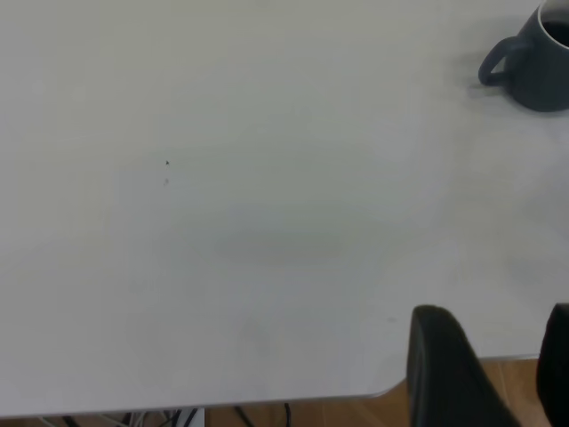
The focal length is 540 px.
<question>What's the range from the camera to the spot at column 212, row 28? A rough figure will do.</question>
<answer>Roughly 63 cm</answer>
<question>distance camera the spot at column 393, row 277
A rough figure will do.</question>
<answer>Roughly 49 cm</answer>
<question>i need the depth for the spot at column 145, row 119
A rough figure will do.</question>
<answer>Roughly 57 cm</answer>
